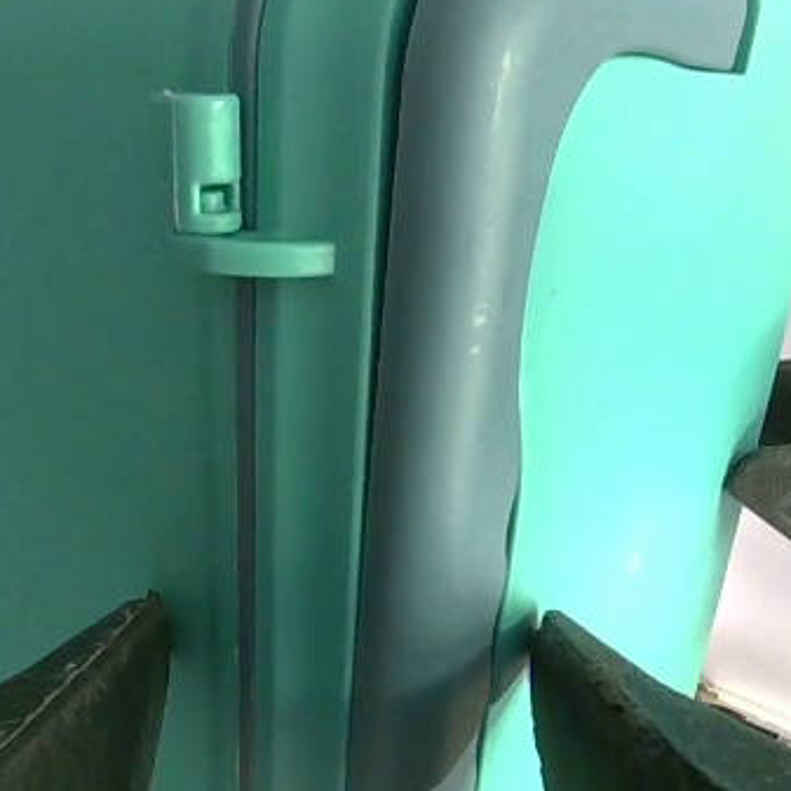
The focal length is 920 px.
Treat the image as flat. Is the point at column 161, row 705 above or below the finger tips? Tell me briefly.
The point at column 161, row 705 appears below the finger tips in the image.
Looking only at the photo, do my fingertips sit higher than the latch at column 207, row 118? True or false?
False.
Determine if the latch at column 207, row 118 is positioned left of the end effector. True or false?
True
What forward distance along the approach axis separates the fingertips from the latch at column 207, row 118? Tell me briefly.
About 1.3 centimeters.
